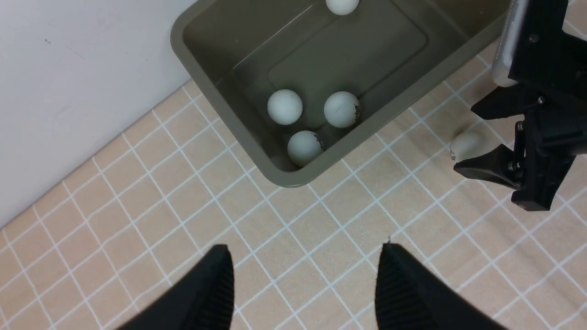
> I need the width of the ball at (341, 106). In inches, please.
roughly 1.5 in
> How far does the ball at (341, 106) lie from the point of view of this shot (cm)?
That's 44.2 cm.
